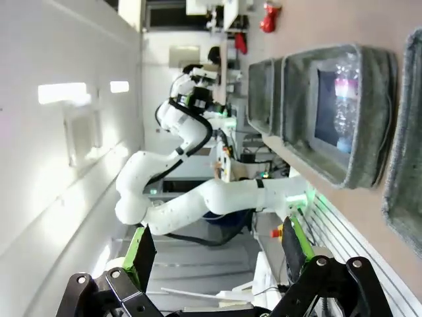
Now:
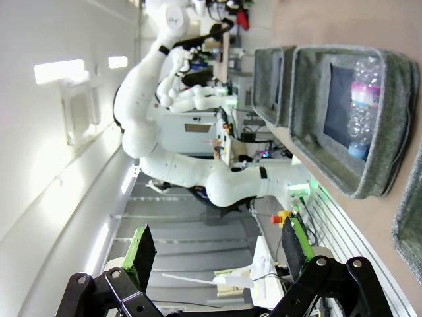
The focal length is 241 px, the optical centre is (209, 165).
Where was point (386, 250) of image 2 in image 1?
[387, 251]
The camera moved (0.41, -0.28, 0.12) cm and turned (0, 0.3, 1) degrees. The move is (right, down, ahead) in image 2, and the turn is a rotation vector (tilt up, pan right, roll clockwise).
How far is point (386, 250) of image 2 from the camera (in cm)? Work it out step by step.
Match in image 1: (387, 251)
Lens distortion: too large to triangulate
Depth by eye: about 29.7 cm
